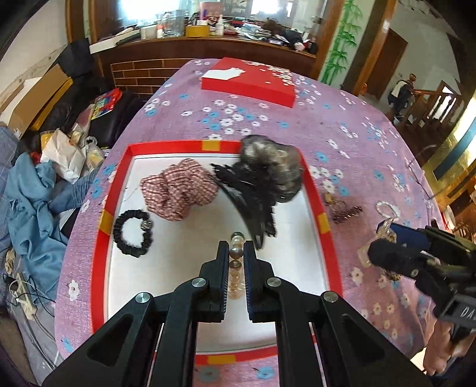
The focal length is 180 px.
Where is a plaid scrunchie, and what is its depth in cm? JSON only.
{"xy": [178, 190], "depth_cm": 19.0}
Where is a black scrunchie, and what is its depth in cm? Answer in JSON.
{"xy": [132, 235], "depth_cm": 18.7}
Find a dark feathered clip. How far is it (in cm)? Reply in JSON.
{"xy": [253, 205], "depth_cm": 19.7}
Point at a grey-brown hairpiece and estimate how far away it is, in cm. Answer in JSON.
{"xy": [274, 167], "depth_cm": 19.3}
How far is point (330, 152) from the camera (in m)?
0.328
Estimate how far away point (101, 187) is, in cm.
21.6
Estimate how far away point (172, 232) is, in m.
0.197
